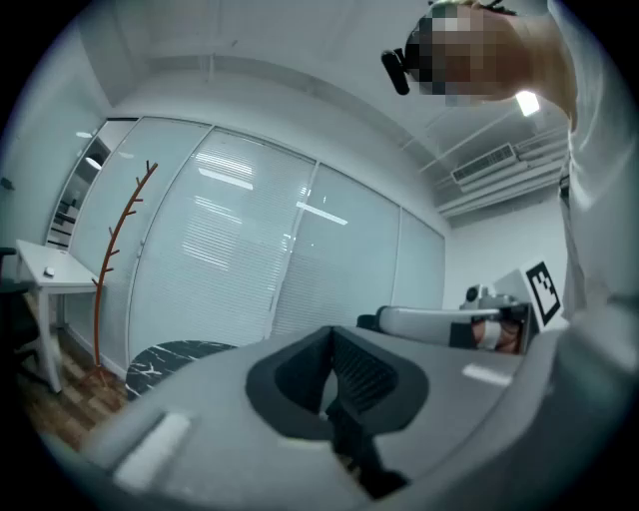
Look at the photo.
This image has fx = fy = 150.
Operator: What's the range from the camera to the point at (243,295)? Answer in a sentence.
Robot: Looking through the camera, the point at (243,295) is about 103.0 centimeters away.
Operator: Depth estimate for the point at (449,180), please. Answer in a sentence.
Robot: From where the picture was taken, the point at (449,180) is about 218.0 centimeters away.
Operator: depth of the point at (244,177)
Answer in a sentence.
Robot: In camera coordinates, the point at (244,177) has a depth of 115.7 centimeters.
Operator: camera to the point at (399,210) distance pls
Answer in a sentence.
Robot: Along the camera's viewing axis, the point at (399,210) is 185.7 centimeters out.
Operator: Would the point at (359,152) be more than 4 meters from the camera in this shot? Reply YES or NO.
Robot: NO.
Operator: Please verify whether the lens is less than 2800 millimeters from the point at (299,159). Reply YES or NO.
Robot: YES.
